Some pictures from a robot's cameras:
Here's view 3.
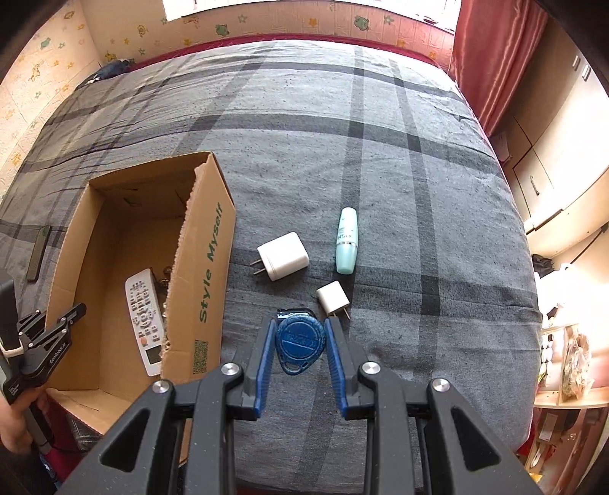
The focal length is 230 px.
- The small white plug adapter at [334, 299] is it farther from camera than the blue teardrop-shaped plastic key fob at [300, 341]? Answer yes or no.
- Yes.
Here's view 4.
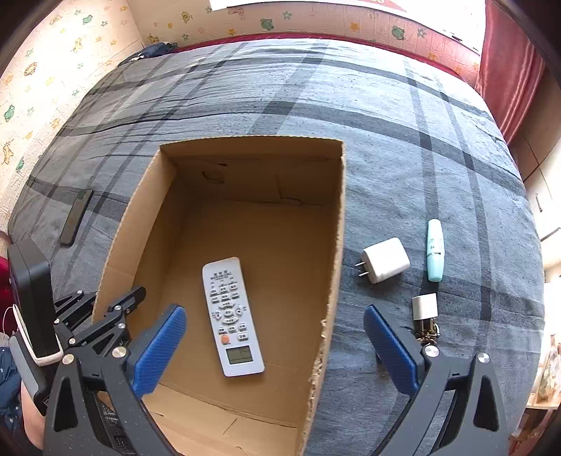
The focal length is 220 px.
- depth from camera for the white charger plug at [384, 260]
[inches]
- Around 9.0 in.
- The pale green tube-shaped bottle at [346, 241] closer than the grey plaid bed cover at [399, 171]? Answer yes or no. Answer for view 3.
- Yes.
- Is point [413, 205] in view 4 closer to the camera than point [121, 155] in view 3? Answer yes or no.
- Yes.
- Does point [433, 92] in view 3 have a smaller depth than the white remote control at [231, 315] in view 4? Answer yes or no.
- No.
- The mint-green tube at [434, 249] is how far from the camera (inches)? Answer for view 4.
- Around 9.0 in.
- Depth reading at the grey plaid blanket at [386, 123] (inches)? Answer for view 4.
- Around 13.6 in.
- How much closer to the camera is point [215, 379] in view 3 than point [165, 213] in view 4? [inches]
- 7.0 in.
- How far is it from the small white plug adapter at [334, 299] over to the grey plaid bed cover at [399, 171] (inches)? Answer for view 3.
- Around 9.8 in.
